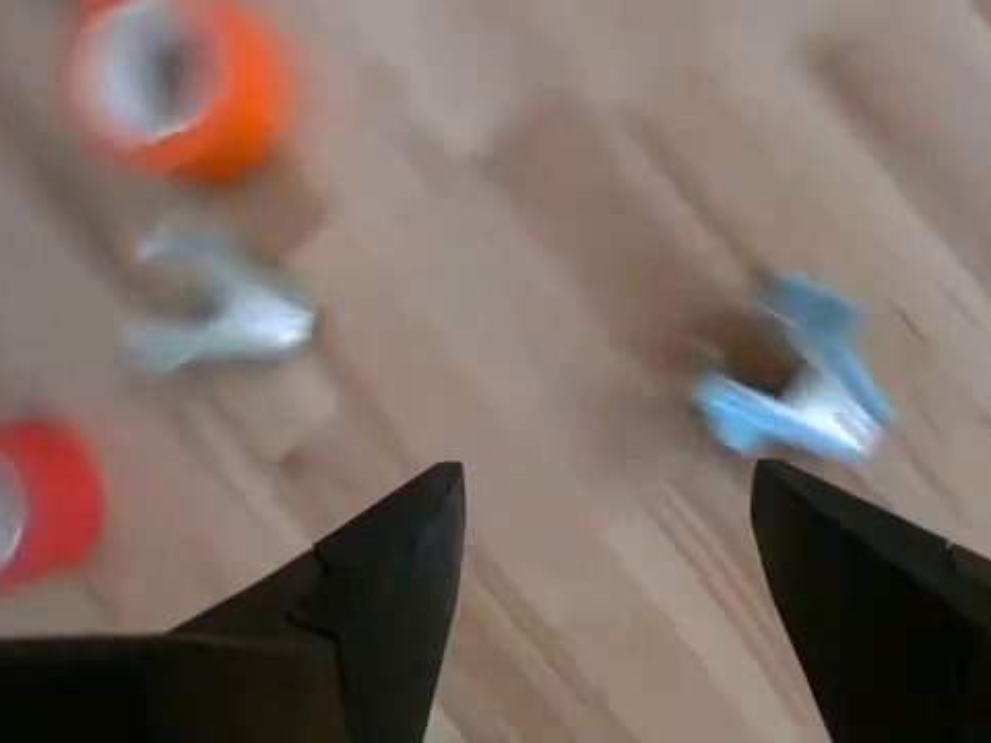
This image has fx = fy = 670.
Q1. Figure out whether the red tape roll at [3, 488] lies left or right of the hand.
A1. left

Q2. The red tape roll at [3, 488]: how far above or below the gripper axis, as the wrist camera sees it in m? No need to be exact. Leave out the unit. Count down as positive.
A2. 0.07

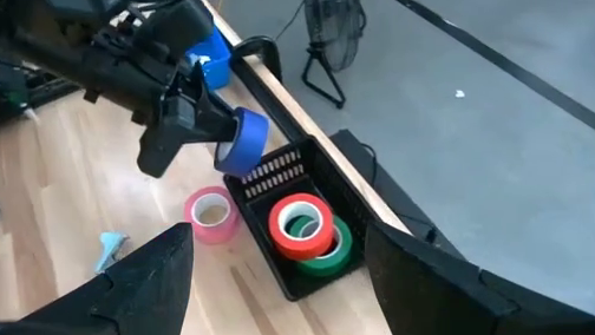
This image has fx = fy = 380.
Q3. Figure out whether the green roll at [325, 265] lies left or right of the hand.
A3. right

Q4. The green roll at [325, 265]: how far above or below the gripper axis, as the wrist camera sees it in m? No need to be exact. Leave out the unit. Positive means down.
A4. 0.16

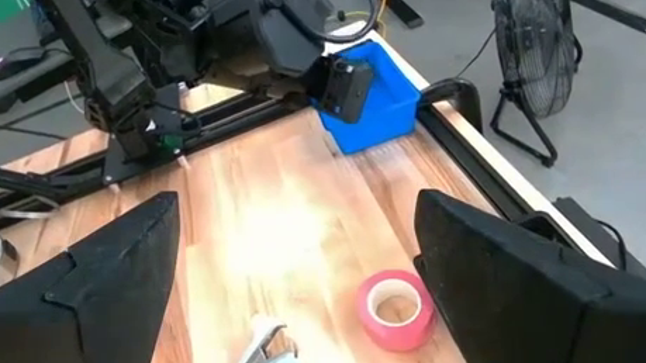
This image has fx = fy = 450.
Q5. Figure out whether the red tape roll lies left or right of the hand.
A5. right

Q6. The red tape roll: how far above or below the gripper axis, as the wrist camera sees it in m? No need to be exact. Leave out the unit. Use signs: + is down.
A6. 0.22

